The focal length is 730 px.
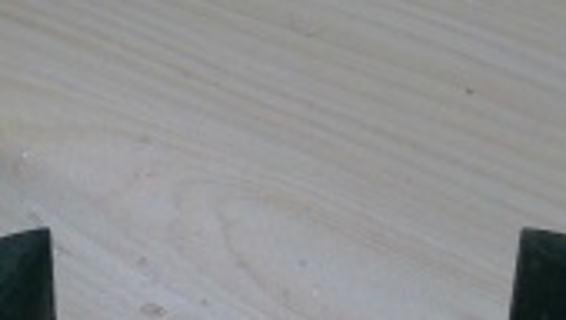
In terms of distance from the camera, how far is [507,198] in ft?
0.69

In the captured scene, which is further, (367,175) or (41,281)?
(367,175)

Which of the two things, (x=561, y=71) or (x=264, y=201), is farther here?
(x=561, y=71)

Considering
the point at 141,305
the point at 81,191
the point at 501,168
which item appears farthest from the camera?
the point at 501,168

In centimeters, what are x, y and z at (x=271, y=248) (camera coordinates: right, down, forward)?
(-0.3, 2.3, 18.7)

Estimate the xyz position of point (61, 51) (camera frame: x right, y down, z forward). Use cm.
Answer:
(-7.1, -3.5, 23.1)

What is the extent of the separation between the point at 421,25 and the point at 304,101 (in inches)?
2.47

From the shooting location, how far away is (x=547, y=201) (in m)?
0.21

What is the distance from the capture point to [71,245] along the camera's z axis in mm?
179

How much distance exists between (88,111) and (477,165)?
11.6 centimetres

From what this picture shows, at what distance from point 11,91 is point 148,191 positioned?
0.06m

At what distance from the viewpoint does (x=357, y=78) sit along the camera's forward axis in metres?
0.24

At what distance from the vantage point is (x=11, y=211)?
184mm

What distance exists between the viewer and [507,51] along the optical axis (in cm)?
25.9

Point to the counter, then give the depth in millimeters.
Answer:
(347,78), 239 millimeters

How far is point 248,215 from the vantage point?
194mm

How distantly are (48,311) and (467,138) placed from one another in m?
0.16

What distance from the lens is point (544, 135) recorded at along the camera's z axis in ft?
0.76
